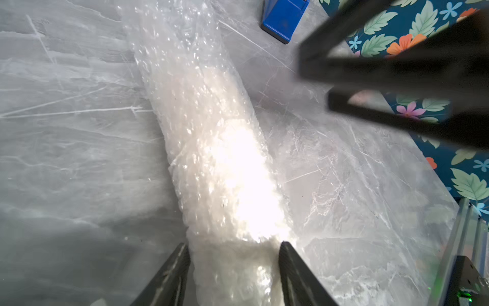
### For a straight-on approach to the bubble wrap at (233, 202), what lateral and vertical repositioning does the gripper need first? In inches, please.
0.1 inches to the left and 0.9 inches up should do it.

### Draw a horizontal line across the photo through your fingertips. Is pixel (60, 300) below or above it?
In the photo, pixel (60, 300) is below the fingertips.

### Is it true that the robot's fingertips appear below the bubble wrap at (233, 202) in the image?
Yes.

